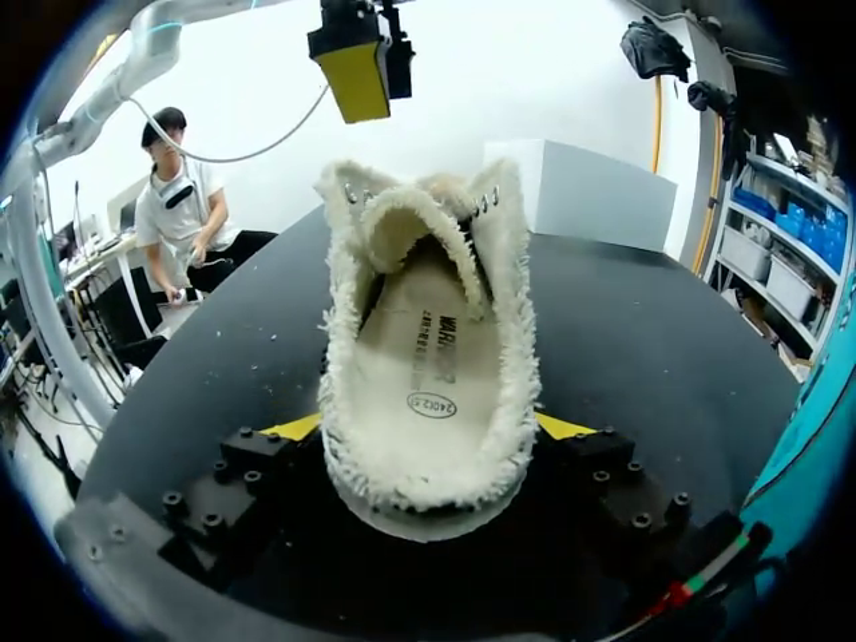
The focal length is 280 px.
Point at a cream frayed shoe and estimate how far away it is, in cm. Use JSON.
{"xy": [430, 391], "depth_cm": 10.1}
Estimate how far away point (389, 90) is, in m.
0.147
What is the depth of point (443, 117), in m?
1.123
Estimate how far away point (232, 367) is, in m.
0.139
